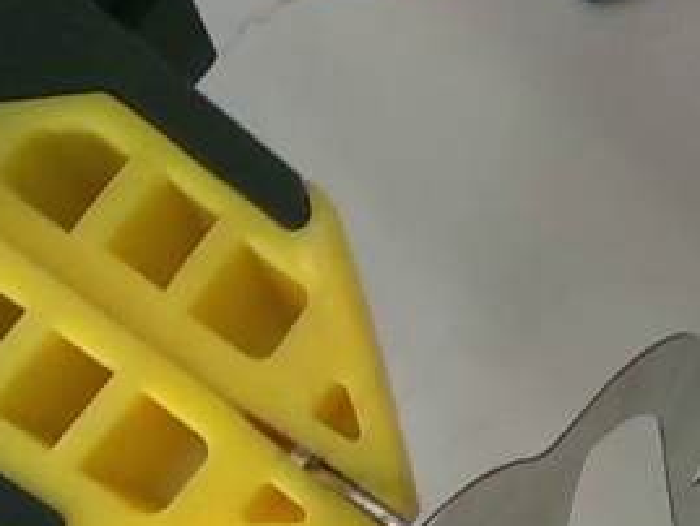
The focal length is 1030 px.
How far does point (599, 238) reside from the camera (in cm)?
33.1

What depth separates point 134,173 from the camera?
11.3cm

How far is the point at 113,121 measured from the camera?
0.114 metres

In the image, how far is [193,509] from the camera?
0.108 metres

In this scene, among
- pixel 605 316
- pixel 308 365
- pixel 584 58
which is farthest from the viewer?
pixel 584 58

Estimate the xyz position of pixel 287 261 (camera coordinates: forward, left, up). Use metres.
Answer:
(0.115, 0.007, 0.000)

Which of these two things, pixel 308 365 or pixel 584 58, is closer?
pixel 308 365

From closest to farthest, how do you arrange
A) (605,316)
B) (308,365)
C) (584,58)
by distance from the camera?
1. (308,365)
2. (605,316)
3. (584,58)

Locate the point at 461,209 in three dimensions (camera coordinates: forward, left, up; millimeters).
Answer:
(362, -40, 18)

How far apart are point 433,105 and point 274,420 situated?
11.65 inches

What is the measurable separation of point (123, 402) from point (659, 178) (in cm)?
26.2

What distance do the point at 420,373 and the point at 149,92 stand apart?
8.91 inches

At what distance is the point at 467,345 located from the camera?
0.330 meters

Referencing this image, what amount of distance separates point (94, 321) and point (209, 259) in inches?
0.54

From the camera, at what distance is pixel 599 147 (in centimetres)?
35.1

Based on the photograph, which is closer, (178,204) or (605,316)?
(178,204)

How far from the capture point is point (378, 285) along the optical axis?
358 mm

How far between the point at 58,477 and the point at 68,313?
0.055 ft

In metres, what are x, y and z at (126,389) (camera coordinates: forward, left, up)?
(0.109, 0.023, -0.013)

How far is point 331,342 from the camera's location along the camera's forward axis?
4.49 inches

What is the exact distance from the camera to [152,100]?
0.115 m
